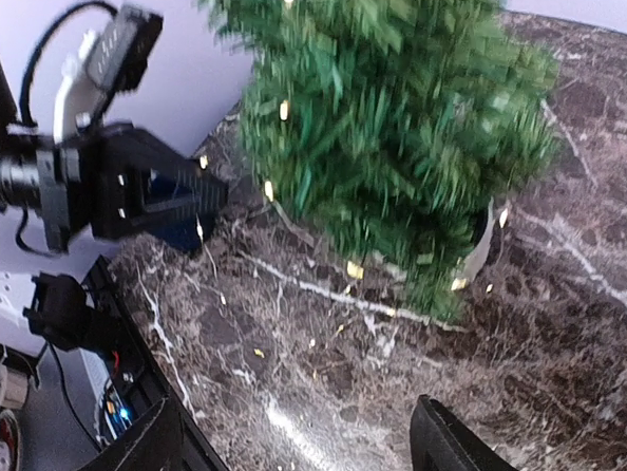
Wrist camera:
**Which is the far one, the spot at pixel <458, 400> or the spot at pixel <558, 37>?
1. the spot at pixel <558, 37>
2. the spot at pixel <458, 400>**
1

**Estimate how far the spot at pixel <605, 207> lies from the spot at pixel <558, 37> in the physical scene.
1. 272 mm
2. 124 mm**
1

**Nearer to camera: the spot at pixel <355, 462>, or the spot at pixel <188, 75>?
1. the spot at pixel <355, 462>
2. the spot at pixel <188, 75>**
1

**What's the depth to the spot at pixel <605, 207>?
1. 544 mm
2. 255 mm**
2

